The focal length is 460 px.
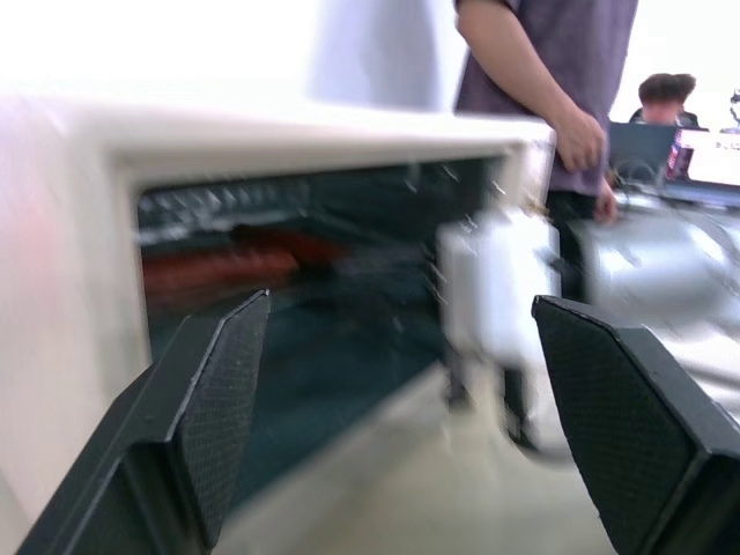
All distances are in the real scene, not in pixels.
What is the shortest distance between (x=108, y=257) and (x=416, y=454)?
0.708 feet

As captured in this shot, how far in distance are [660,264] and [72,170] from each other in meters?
0.211

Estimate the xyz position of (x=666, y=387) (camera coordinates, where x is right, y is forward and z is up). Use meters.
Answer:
(0.043, 0.065, -0.016)

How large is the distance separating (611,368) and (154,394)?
7.1 centimetres

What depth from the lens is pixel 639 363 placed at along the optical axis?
0.227 feet

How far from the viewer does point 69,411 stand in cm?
11.6

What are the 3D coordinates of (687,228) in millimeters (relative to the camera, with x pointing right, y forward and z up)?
(141, 199, 23)

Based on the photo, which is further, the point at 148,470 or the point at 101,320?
the point at 101,320

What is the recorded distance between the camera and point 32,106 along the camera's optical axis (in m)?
0.099

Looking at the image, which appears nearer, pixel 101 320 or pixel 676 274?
pixel 101 320

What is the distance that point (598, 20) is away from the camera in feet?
2.723

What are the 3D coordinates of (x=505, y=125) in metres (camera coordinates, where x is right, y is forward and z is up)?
(0.071, 0.236, 0.080)

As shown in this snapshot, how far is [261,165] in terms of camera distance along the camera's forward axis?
13.5 cm

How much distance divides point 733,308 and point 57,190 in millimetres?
251

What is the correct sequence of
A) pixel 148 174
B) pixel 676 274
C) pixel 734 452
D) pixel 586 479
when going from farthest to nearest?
pixel 676 274
pixel 148 174
pixel 586 479
pixel 734 452

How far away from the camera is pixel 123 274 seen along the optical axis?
0.372ft

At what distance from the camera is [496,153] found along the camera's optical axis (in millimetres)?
250

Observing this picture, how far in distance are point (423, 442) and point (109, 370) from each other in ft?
0.671

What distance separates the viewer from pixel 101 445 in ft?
0.199

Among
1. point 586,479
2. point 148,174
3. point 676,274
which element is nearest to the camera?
point 586,479

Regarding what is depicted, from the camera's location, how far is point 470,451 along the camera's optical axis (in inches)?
11.02

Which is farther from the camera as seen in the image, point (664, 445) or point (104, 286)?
point (104, 286)

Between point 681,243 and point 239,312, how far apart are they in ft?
0.635
